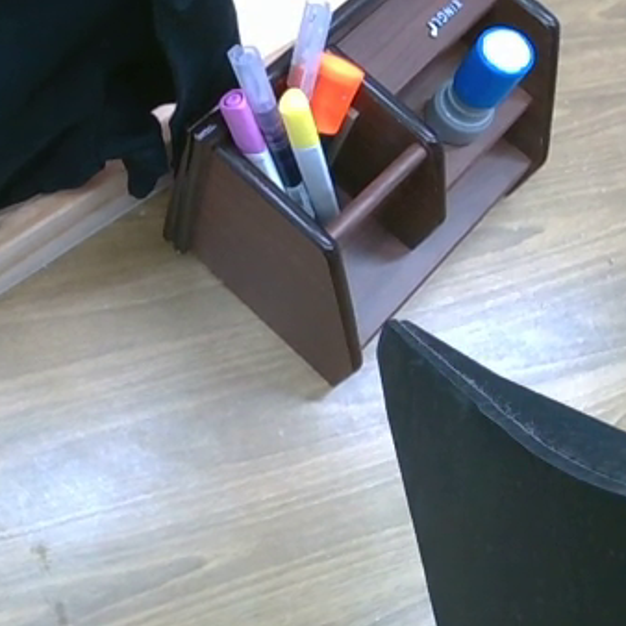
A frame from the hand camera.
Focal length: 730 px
Question: Determine the axial distance between the fingertips and the highlighter @ (236,112). I need it in meters. Just the number.
Answer: 0.162

Question: Determine the axial distance between the fingertips and the organiser @ (323,284). I need it in meters. Just the number.
Answer: 0.122

Question: Could you work out how far sideways the hand must move to line up with the highlighter @ (236,112)? I need it in meters. Just the number. Positive means left.
Answer: -0.019

Question: Sideways, where's the organiser @ (323,284) compared to the fingertips? I need it in meters. Just the number. Count left as positive.
Answer: -0.061

